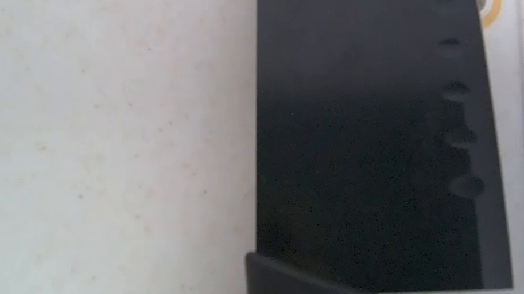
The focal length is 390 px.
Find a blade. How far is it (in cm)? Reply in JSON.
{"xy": [381, 211], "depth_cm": 9.9}
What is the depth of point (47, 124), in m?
0.115
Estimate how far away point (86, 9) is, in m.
0.122
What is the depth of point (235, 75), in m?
0.125
